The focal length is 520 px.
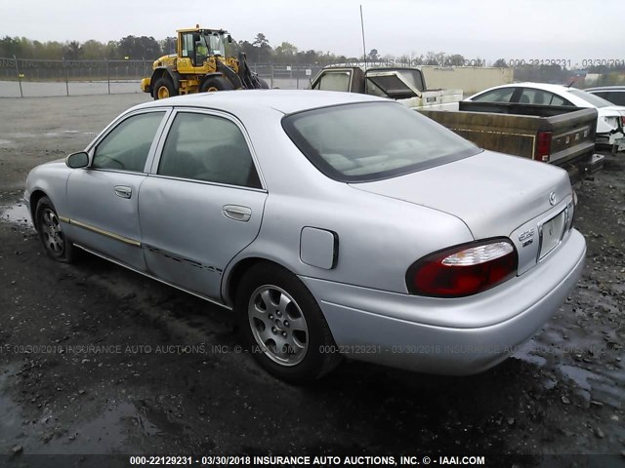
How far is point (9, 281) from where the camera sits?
443 cm

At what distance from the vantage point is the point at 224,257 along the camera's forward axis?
302 cm

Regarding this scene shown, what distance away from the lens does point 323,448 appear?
2.50 meters

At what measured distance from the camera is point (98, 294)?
4148 millimetres

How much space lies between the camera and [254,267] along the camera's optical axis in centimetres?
291

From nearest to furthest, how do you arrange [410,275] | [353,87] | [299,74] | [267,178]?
[410,275] < [267,178] < [353,87] < [299,74]

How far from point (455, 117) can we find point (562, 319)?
10.3 feet

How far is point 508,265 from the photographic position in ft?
7.87

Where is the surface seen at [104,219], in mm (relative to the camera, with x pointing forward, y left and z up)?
(3945, 1560, 106)

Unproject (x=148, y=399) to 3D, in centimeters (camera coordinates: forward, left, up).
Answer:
(287, 89, -91)

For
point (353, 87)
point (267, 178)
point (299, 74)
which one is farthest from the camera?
point (299, 74)

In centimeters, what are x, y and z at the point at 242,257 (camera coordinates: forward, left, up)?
(290, 39, -13)

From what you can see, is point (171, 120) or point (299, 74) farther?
point (299, 74)

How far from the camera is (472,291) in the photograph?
7.54 ft

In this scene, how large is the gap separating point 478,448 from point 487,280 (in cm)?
82

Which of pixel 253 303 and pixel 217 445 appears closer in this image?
pixel 217 445

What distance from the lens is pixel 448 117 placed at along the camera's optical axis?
6.26m

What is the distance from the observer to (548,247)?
2801mm

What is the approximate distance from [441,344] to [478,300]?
10.1 inches

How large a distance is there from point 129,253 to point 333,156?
185 centimetres

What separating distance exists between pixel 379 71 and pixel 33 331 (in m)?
8.95

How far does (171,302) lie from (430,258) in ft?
7.93

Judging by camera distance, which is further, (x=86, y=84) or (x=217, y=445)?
(x=86, y=84)
